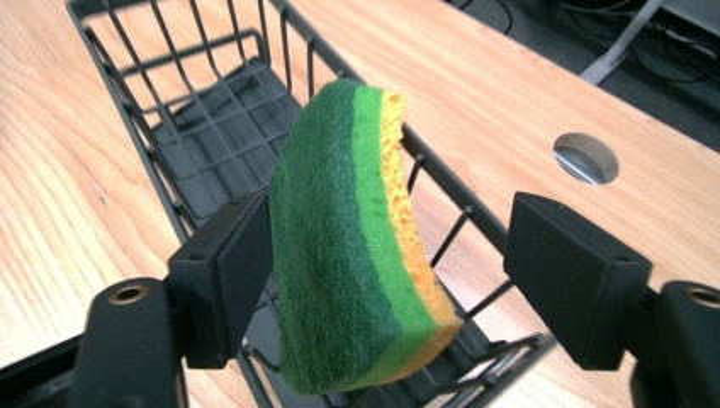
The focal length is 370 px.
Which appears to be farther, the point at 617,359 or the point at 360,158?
the point at 360,158

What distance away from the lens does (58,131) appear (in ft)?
0.845

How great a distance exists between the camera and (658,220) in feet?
0.837

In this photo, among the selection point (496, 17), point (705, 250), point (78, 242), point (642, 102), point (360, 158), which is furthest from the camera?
point (496, 17)

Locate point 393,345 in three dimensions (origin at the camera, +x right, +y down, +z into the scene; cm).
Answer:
(0.8, 3.4, 8.8)

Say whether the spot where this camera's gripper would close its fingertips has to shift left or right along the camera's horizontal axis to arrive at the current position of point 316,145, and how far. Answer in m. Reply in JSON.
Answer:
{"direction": "left", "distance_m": 0.023}

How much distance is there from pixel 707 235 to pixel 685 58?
5.571ft

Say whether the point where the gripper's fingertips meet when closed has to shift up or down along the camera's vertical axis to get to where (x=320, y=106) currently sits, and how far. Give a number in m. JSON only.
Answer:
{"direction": "up", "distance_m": 0.040}

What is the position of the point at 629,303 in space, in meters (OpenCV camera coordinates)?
(0.049, 0.018, 0.067)

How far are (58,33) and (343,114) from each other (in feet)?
1.093

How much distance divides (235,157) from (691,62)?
1.927m

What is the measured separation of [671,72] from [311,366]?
6.055 ft

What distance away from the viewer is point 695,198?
0.268 metres

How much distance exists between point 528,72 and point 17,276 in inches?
15.59

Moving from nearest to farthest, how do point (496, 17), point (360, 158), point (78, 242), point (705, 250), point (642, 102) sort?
1. point (360, 158)
2. point (78, 242)
3. point (705, 250)
4. point (642, 102)
5. point (496, 17)

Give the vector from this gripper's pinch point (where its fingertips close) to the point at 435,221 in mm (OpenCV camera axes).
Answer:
(41, 5, 129)

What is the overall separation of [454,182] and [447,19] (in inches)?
11.52

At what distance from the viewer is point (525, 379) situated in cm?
19.4

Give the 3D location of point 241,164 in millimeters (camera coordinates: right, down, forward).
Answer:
(-65, -22, 204)

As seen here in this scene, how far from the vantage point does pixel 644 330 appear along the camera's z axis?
0.063 metres

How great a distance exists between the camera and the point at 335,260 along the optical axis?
104 millimetres

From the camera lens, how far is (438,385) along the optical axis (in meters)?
0.160

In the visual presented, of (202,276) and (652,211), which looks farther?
(652,211)

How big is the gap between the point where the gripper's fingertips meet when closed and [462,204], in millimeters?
35

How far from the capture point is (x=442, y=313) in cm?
9.4

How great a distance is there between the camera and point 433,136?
0.918 ft
